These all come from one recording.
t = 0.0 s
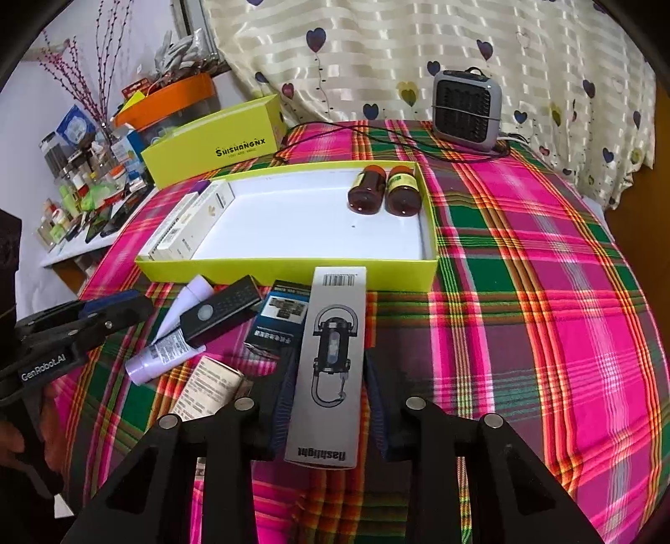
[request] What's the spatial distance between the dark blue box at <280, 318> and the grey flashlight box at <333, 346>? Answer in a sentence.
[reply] The distance separating the dark blue box at <280, 318> and the grey flashlight box at <333, 346> is roughly 5.9 centimetres.
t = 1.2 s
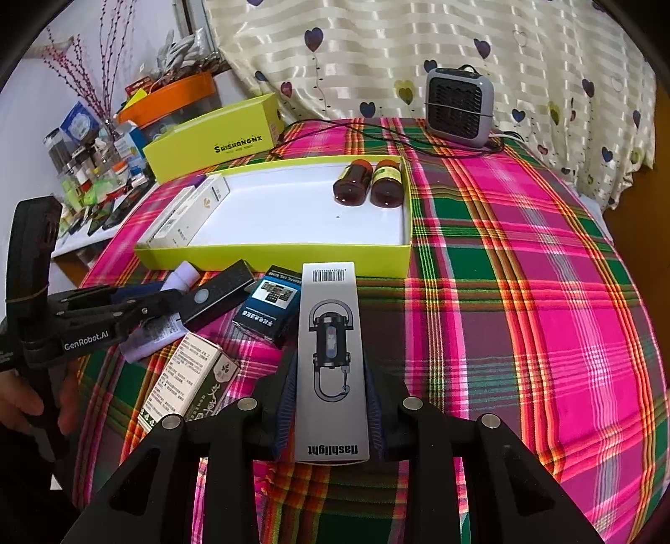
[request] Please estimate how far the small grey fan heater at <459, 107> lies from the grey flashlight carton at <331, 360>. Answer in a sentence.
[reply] The real-world distance between the small grey fan heater at <459, 107> and the grey flashlight carton at <331, 360> is approximately 42.5 centimetres.
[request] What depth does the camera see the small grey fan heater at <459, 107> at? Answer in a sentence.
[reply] The small grey fan heater at <459, 107> lies at roughly 30.2 centimetres from the camera.
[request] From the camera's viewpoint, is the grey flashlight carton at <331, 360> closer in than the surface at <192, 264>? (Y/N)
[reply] Y.
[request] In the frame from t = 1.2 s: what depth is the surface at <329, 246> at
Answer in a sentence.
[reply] Relative to the camera, the surface at <329, 246> sits at a depth of 17.4 centimetres.
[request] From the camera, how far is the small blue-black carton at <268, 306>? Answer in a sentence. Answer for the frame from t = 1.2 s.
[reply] Relative to the camera, the small blue-black carton at <268, 306> sits at a depth of 16.9 centimetres.
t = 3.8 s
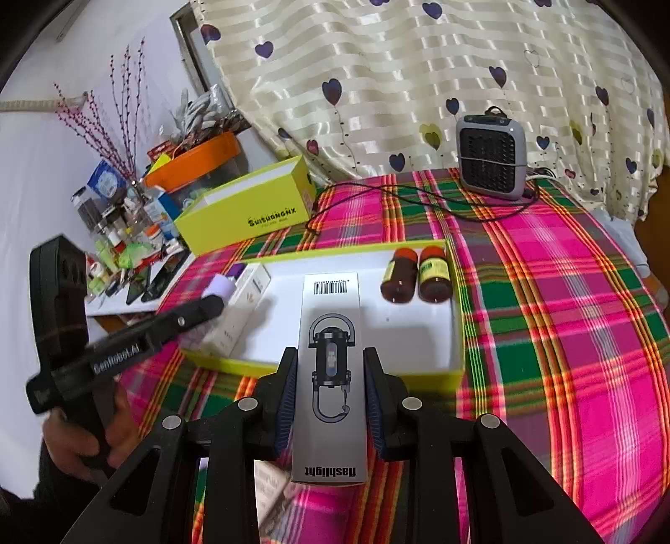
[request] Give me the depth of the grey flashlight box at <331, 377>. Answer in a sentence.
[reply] The photo places the grey flashlight box at <331, 377> at a depth of 10.7 centimetres.
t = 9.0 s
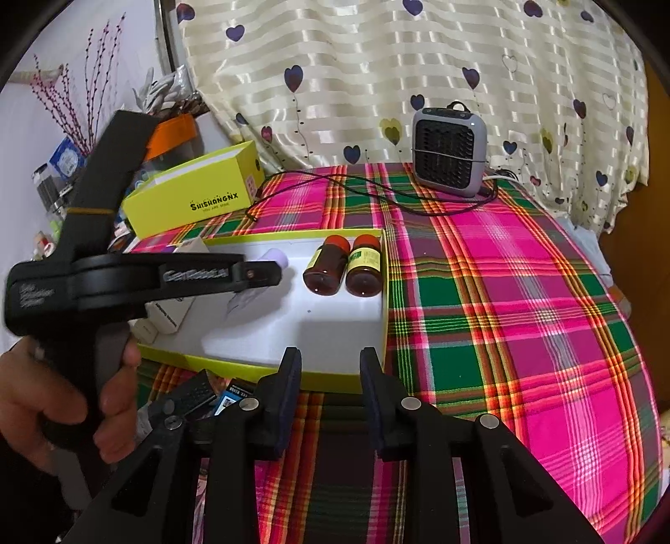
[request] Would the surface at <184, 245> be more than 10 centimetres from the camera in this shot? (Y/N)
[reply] Y.
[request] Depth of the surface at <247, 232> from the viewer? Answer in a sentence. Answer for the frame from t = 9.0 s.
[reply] The surface at <247, 232> has a depth from the camera of 34.6 centimetres.
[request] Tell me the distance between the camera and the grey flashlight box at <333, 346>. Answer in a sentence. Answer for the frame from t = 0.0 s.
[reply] The grey flashlight box at <333, 346> lies at roughly 11.7 centimetres from the camera.
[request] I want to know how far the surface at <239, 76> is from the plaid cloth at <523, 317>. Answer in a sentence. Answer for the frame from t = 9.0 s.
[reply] The 3D distance between the surface at <239, 76> and the plaid cloth at <523, 317> comes to 72.3 centimetres.
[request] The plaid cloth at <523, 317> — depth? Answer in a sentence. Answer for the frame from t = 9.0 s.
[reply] The estimated depth of the plaid cloth at <523, 317> from the camera is 18.4 centimetres.
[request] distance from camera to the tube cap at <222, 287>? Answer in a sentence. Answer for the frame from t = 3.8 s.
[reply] The tube cap at <222, 287> appears at a camera distance of 20.0 centimetres.
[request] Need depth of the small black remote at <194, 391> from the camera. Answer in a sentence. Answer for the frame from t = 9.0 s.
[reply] From where the picture was taken, the small black remote at <194, 391> is about 15.8 centimetres away.
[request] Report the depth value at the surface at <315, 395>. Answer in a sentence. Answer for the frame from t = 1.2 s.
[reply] Looking through the camera, the surface at <315, 395> is about 10.2 centimetres away.
